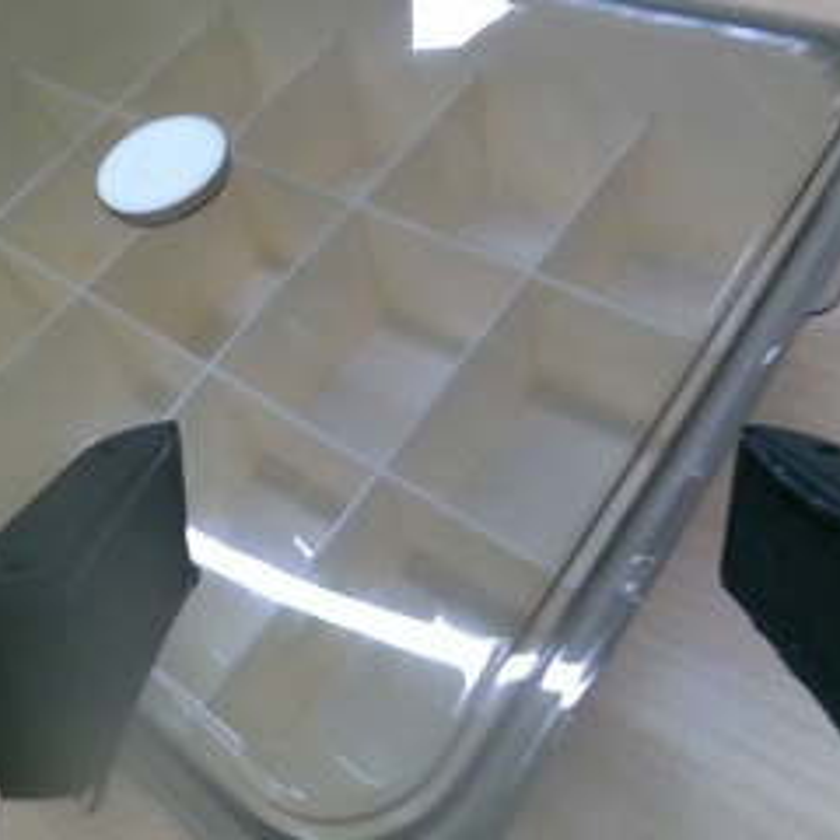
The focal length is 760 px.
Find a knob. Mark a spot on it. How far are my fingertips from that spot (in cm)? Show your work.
Where the fingertips would meet: at (447, 463), depth ≈ 11.2 cm
Knob: at (159, 166), depth ≈ 19.1 cm
Ahead = object depth − fingertip depth = 19.1 − 11.2 = 7.9 cm
Right of the fingertips ≈ -6.6 cm
Down from the fingertips ≈ -7.0 cm
Distance = √(ahead² + right² + down²) = √(7.9² + (-6.6)² + (-7.0)²) = 12.4 cm
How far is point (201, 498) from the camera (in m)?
0.225
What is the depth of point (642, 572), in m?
0.116
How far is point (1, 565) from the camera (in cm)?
6.5
